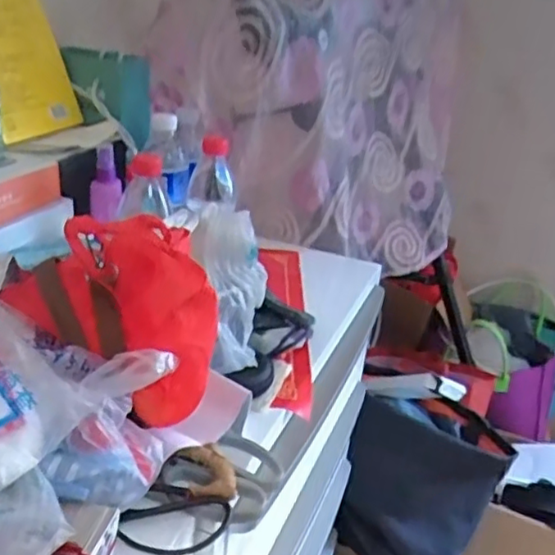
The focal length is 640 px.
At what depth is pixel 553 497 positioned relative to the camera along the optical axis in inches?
55.92

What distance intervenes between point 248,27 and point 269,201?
0.947 feet

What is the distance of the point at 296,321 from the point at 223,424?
0.533 ft

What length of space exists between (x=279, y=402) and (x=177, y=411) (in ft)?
0.590

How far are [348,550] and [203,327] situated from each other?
0.953m

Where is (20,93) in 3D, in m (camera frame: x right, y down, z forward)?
(-0.304, -0.218, 0.752)

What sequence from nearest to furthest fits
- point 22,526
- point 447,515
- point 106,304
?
point 22,526, point 106,304, point 447,515

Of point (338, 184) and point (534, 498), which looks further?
point (534, 498)

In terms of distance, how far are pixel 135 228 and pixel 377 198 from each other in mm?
850

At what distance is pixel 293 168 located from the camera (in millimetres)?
970

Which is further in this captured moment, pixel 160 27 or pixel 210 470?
pixel 160 27

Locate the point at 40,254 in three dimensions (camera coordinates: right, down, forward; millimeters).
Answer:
(-243, -24, 648)

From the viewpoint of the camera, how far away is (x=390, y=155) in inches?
45.92

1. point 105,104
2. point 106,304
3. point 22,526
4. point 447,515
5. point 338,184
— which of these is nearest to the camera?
point 22,526

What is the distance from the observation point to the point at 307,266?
1046mm

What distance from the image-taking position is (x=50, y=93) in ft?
2.602

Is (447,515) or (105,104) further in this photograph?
(447,515)

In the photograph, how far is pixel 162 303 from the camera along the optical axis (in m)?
0.480

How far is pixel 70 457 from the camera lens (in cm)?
43.2

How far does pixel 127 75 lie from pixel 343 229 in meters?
0.416

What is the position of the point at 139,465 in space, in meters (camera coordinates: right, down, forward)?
(-0.098, 0.134, 0.450)

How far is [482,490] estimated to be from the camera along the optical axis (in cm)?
119.0

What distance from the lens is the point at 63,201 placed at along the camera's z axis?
27.42 inches
